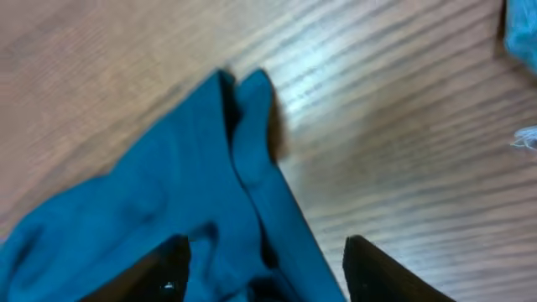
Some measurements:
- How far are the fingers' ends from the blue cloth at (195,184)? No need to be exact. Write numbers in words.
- one hundred nineteen millimetres
